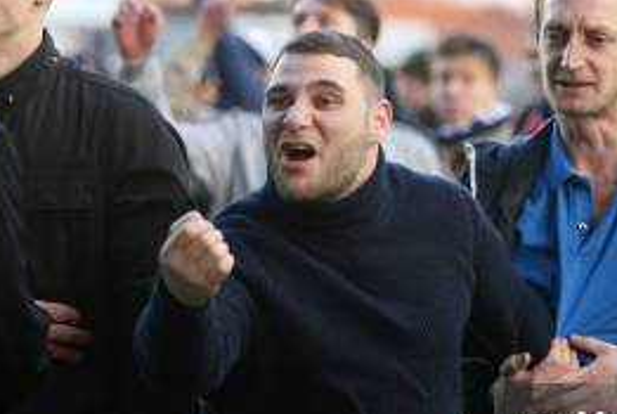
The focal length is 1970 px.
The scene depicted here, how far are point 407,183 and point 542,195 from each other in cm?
58

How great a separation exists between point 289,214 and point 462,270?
13.9 inches

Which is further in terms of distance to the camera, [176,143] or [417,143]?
[417,143]

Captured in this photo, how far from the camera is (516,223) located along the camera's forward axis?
4214mm

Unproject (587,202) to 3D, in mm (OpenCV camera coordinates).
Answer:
(595, -10, 4196)

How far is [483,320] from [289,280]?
48cm

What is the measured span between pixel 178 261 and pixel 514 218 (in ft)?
4.12

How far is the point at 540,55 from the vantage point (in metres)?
4.41

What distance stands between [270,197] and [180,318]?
1.58ft

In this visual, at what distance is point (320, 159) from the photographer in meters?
3.59

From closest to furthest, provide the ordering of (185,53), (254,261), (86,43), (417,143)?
(254,261)
(417,143)
(185,53)
(86,43)

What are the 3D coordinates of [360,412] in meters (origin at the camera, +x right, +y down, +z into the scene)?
(0.09, 0.36, 3.47)

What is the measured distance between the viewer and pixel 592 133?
14.0 feet

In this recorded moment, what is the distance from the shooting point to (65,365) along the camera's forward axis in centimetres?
387

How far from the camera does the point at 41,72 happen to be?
159 inches

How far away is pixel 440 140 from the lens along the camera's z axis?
782 centimetres

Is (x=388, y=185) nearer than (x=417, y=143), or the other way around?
(x=388, y=185)

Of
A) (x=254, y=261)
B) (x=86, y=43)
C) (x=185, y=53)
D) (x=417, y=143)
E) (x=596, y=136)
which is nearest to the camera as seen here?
(x=254, y=261)

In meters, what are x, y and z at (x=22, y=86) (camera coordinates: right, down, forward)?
(-0.58, -0.24, 4.02)

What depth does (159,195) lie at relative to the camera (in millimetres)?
3940

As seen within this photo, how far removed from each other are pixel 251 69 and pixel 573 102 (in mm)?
2481

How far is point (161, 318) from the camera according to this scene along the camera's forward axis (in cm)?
324

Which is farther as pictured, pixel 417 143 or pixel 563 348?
pixel 417 143
